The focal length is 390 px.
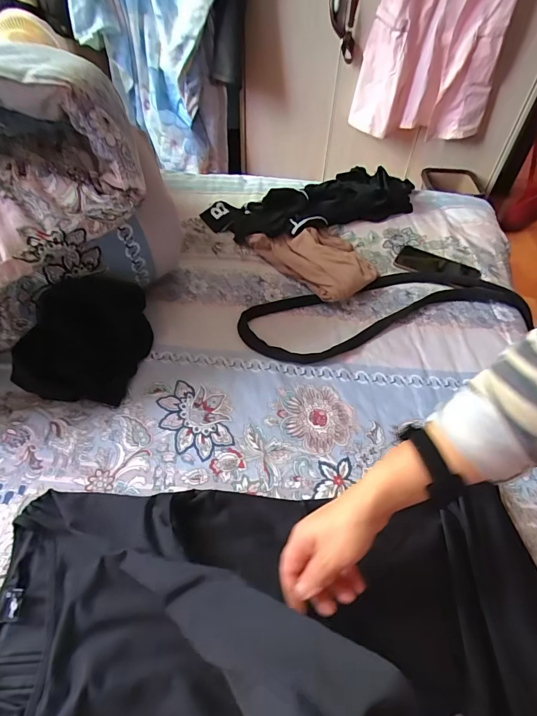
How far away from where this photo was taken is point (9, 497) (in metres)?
0.50

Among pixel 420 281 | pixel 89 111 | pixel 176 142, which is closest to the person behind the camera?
pixel 89 111

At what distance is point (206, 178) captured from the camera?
1.00 metres

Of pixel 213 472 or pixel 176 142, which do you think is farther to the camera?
pixel 176 142

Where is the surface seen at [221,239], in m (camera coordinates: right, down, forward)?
(-0.103, -0.257, 0.850)

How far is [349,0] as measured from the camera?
1.19 m

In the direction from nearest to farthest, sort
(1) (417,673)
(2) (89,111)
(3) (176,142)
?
(1) (417,673) → (2) (89,111) → (3) (176,142)

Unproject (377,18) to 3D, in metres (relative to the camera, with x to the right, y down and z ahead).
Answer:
(0.347, -1.079, 1.248)

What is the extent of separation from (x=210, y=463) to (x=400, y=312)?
0.45m

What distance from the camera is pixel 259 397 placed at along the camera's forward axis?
61.3 cm

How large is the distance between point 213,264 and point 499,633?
2.325 ft

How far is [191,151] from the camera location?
1597mm

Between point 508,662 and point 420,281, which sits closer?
point 508,662

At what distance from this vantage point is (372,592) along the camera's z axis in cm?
44.7

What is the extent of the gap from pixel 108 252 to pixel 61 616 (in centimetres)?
47.6

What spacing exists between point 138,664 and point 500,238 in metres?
0.99

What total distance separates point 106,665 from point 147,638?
0.138 feet

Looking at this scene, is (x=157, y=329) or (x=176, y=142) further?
(x=176, y=142)

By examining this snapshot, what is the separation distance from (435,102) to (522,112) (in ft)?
1.10

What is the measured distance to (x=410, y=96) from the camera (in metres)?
1.41

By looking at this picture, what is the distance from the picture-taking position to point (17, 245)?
460mm

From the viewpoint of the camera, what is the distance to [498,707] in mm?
377

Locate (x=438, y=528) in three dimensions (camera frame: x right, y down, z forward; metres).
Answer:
(0.206, 0.207, 0.477)
